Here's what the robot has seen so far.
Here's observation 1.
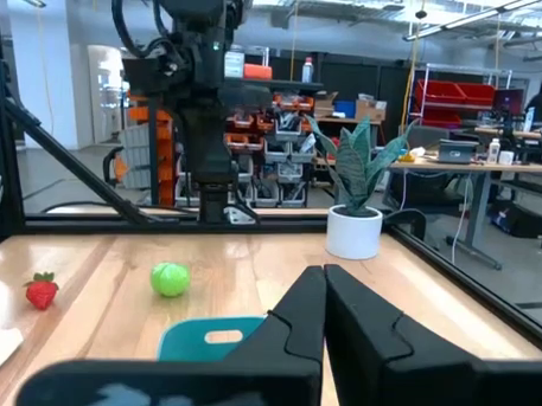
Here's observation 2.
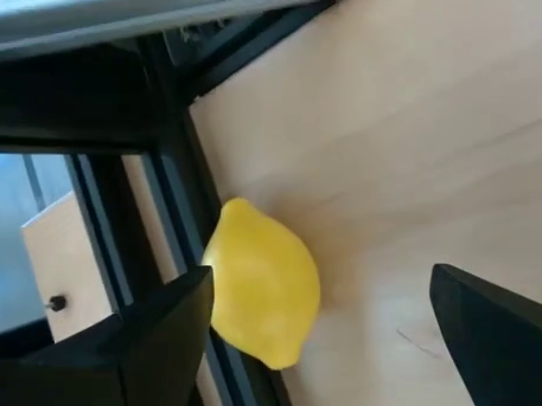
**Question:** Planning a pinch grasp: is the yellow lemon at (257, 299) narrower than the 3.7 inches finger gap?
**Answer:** yes

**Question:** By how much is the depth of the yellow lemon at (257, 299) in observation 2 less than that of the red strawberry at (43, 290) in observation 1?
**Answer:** 13.0 inches

